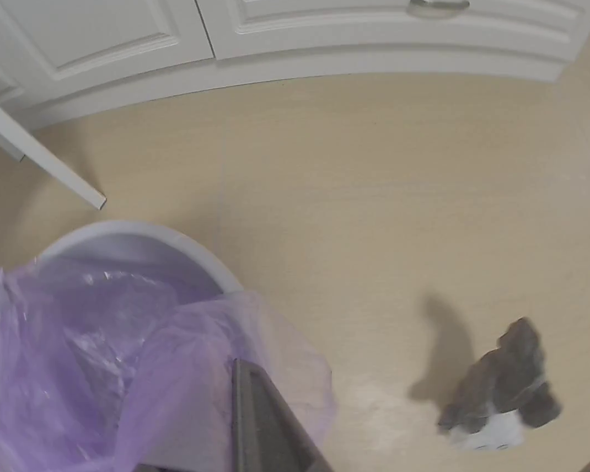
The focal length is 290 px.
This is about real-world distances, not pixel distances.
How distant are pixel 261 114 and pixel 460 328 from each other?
48.0 centimetres

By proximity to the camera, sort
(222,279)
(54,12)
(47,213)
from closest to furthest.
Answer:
(222,279), (54,12), (47,213)

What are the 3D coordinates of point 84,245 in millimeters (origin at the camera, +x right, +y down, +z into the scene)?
(-146, 9, 165)

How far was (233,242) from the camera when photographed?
16.81 inches

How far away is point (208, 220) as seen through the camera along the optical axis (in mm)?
440

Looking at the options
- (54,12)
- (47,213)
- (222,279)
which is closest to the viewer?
(222,279)

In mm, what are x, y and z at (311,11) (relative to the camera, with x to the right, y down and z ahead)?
(46, -362, 395)

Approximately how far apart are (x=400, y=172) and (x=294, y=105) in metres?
0.23

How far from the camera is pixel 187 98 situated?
1.762 ft

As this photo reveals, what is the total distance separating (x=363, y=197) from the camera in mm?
449

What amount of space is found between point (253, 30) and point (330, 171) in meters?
0.28

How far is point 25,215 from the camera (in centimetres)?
45.0

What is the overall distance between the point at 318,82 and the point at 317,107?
70 mm

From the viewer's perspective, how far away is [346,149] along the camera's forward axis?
0.48 m

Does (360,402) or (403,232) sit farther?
(403,232)

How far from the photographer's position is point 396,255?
0.42 meters

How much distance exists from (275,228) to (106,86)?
0.48 m

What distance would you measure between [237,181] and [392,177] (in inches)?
10.04

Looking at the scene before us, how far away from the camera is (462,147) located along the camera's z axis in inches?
18.92

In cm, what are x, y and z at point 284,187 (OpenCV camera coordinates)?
(-1.5, -7.7, 45.8)

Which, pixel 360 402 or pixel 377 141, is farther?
pixel 377 141

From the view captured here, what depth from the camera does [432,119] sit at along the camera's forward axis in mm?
502

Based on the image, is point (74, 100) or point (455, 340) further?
point (74, 100)
